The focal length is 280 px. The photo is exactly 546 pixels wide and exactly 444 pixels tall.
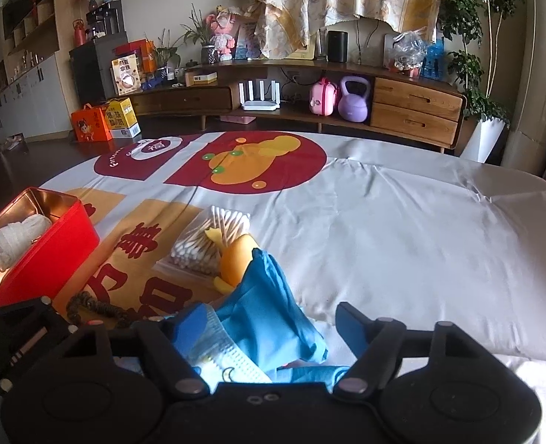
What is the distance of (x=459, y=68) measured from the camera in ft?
3.744

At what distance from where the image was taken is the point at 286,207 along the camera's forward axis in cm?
32.5

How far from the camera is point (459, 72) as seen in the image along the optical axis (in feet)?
3.788

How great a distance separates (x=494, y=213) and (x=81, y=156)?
242.7 cm

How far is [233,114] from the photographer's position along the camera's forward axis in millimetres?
1674

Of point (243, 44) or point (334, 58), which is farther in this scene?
point (243, 44)

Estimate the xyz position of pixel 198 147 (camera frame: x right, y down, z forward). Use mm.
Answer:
(-132, -135, 471)

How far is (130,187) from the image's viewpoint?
38.5cm

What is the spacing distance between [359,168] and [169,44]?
2.151 metres

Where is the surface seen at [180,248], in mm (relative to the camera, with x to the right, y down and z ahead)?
(-87, 24, 248)

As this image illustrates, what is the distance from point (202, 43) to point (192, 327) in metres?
2.025

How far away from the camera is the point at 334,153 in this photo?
43.0 cm

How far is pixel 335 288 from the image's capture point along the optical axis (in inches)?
9.18

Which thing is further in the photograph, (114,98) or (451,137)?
(114,98)

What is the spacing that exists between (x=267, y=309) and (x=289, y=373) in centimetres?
5.4

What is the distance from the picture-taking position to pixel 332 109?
4.874ft

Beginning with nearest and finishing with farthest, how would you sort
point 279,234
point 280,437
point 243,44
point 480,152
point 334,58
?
point 280,437, point 279,234, point 480,152, point 334,58, point 243,44

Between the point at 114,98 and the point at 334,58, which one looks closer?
the point at 334,58

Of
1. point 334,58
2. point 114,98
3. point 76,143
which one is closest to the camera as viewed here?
point 334,58

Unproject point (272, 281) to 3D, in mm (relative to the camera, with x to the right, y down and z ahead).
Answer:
(-1, 34, 154)

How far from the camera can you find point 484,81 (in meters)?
1.084

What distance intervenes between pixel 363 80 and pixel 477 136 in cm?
72.1

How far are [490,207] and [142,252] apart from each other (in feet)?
1.539
